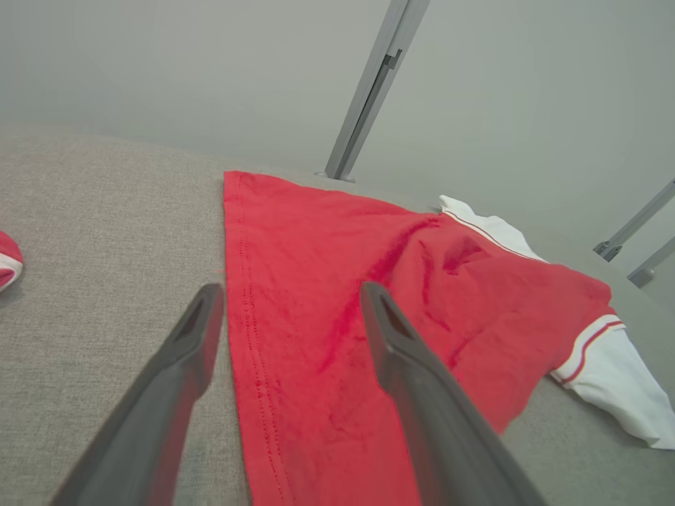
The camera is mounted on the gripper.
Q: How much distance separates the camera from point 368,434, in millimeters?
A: 193 millimeters or so.
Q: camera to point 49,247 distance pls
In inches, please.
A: 7.9 inches or so.
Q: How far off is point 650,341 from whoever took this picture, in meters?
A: Close to 0.443 meters.
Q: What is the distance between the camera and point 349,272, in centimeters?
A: It's about 28.6 centimeters away.
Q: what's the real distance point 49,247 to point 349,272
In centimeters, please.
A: Best guess: 21.1 centimeters.
